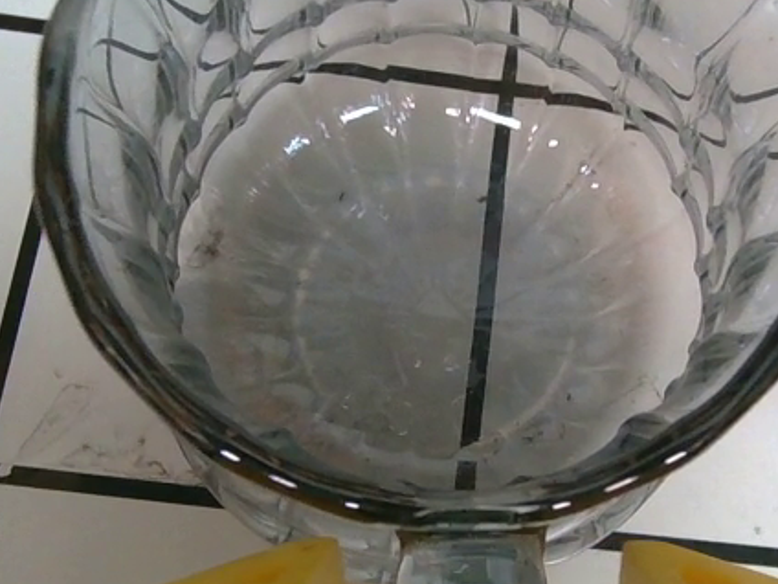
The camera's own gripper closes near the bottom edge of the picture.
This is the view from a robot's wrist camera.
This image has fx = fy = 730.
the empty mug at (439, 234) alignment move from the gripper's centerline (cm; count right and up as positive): [-0.9, 1.5]
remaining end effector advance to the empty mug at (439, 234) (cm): 8.5
